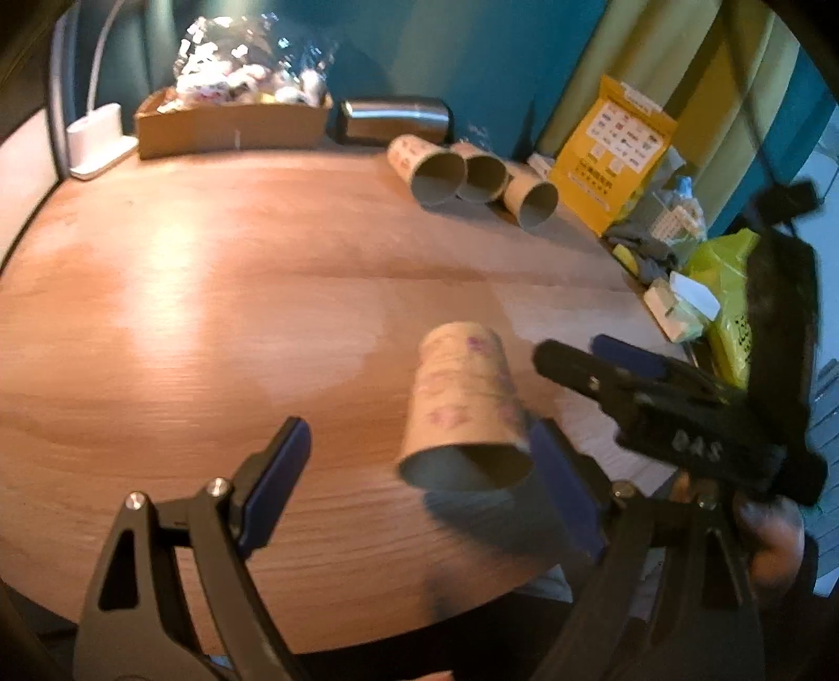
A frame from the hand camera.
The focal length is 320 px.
Input: For a two-finger grasp, how wide is the paper cup near column 464, row 434, in centimeters? Roughly is fine. Answer in JSON.
Output: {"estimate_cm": 5}
Input: Distance of the paper cup near column 464, row 434 relative to the yellow paper bag near column 601, row 171, in centimeters? Roughly is fine. Answer in JSON.
Output: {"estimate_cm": 52}
Input: Given the yellow paper bag near column 601, row 171 and the paper cup near column 464, row 434, return the one farther from the camera. Answer in JSON.
Output: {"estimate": "yellow paper bag"}
